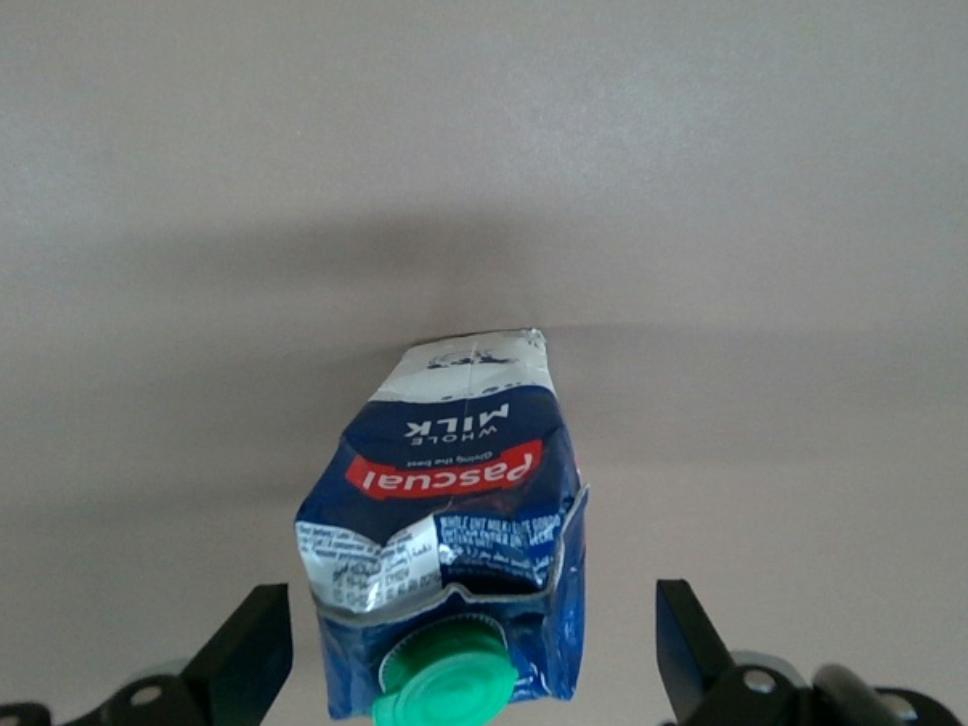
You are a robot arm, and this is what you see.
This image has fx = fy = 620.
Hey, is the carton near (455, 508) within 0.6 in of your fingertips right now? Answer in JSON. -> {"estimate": false}
